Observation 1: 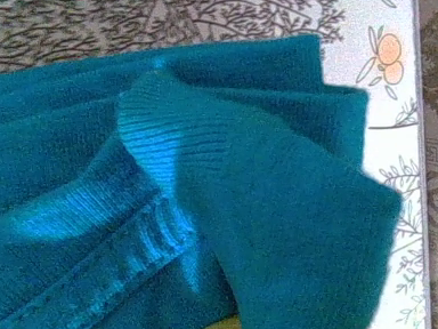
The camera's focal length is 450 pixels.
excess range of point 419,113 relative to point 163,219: 5 centimeters.
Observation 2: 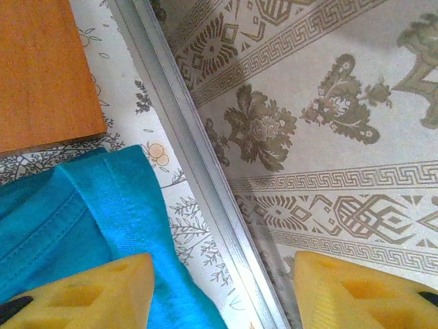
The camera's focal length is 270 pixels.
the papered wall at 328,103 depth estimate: 15 centimeters.
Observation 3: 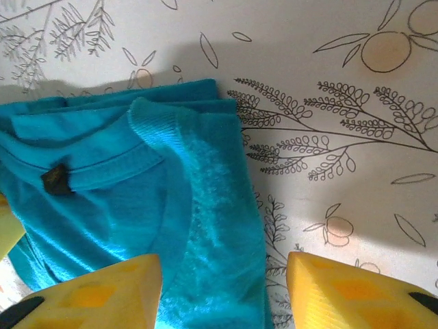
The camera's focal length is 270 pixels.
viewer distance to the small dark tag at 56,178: 13 centimeters.
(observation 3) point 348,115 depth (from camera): 8 centimeters.
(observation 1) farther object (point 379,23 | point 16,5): Point 379,23.
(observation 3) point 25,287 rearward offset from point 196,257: 25 centimeters.
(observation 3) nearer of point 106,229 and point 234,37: Point 234,37.
